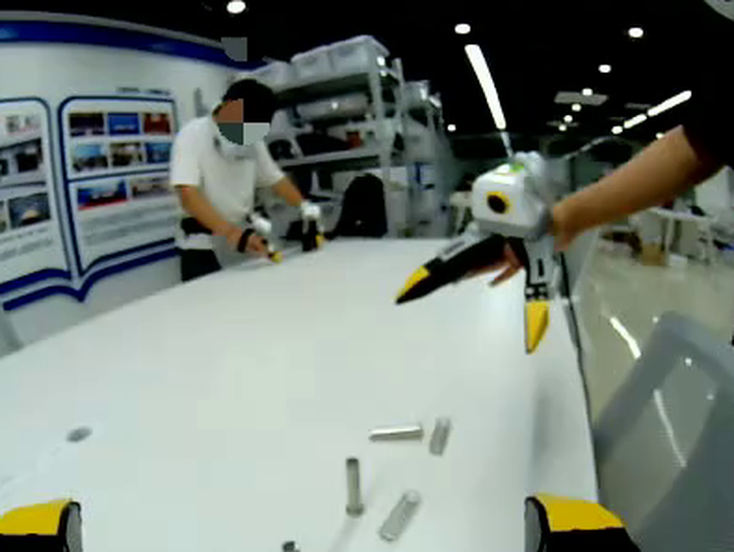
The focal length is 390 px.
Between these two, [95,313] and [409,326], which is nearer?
[409,326]

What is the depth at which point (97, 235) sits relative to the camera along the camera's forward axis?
1.96 m

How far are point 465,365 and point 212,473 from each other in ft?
1.24

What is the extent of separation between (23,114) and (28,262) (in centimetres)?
85.8

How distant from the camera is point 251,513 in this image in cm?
28.8

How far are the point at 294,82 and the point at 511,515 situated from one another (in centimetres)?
279.8

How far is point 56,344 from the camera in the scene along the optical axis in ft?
2.38

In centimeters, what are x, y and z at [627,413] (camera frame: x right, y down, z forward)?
(29.1, 13.5, 34.2)

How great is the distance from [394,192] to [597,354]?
159.3cm

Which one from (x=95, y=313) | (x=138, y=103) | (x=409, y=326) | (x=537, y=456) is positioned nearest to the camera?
(x=537, y=456)

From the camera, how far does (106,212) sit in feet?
6.61

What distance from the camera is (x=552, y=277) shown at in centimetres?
32.7

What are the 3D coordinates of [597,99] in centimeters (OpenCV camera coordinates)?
(365.3, -276.5, 490.2)

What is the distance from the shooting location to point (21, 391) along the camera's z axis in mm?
490

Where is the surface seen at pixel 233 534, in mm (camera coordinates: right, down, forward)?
(-105, 215, 263)

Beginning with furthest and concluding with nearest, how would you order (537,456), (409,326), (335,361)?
(409,326), (335,361), (537,456)

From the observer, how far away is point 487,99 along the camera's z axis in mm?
5176

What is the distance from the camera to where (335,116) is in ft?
11.46

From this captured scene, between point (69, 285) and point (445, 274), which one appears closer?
point (445, 274)

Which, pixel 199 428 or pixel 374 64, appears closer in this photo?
pixel 199 428

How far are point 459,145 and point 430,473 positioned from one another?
6.04m

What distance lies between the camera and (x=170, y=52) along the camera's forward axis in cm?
235.7

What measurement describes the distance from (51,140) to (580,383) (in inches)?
98.75
